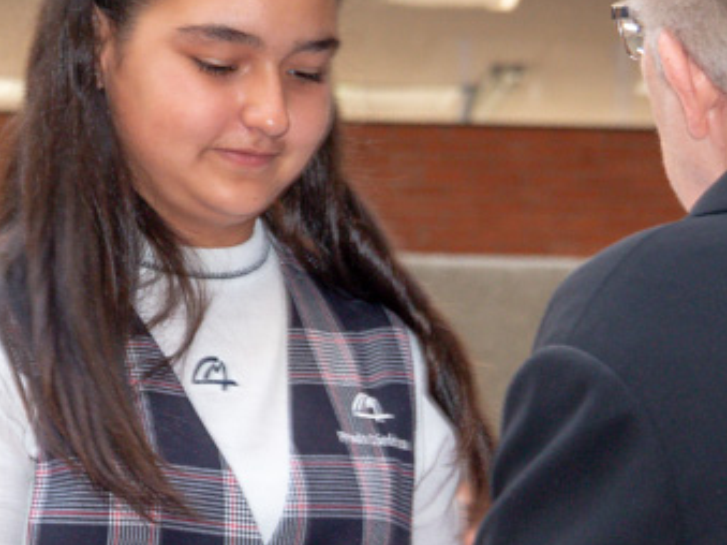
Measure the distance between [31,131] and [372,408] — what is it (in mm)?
451

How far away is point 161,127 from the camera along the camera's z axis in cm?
151

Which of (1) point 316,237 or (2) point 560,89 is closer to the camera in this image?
(1) point 316,237

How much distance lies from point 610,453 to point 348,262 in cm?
86

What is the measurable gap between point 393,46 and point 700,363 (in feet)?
24.8

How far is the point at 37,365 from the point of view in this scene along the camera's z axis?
138cm

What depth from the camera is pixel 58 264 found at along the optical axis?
1469 millimetres

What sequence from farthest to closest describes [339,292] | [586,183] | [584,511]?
[586,183] > [339,292] > [584,511]

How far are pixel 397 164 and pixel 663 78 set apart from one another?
7225 mm

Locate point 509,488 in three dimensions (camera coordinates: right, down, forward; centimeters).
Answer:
(9, 13, 91)

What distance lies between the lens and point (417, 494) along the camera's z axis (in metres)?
1.60

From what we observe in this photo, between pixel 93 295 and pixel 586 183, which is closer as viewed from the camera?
pixel 93 295

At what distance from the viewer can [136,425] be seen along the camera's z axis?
1.38 m

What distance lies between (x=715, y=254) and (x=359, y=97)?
7.50 m

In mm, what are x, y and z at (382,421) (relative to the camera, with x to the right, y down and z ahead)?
(19, 150, 1539)

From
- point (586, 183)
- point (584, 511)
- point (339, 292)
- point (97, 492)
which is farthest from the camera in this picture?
point (586, 183)

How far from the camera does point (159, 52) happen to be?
4.98ft

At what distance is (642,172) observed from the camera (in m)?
8.35

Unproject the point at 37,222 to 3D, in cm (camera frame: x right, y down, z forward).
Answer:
(-32, -5, 151)

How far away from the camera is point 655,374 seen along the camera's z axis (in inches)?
34.5

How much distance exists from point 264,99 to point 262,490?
1.25 ft

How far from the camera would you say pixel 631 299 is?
35.6 inches
